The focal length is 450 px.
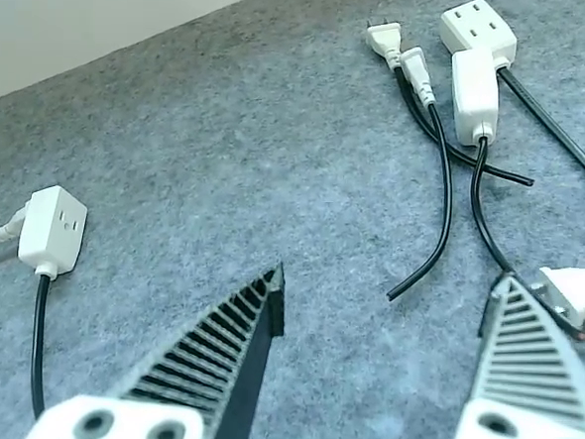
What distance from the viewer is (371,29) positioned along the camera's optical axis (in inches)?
12.02

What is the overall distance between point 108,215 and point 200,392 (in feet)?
0.760

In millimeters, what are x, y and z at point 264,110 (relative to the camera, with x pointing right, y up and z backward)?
(-20, 76, -310)

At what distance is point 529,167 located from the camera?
8.82 inches

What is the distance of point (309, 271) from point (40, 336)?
14.6 cm

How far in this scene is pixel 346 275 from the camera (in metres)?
0.218

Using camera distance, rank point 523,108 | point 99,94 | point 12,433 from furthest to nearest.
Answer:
1. point 99,94
2. point 523,108
3. point 12,433

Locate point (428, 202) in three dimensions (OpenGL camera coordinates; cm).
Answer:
(7.0, 0.9, -22.9)

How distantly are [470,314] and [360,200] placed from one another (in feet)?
0.269

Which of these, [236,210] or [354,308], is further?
[236,210]

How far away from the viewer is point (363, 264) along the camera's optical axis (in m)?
0.219

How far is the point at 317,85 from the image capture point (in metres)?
0.309

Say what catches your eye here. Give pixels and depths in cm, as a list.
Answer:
- long socket (476, 96): 22.6 cm
- square socket (478, 33): 26.3 cm

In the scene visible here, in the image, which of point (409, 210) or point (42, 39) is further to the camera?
point (42, 39)

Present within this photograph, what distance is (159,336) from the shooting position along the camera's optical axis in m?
0.228

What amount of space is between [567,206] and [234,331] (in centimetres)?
17.7

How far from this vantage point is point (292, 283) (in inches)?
8.80

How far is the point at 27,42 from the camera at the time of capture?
0.400m
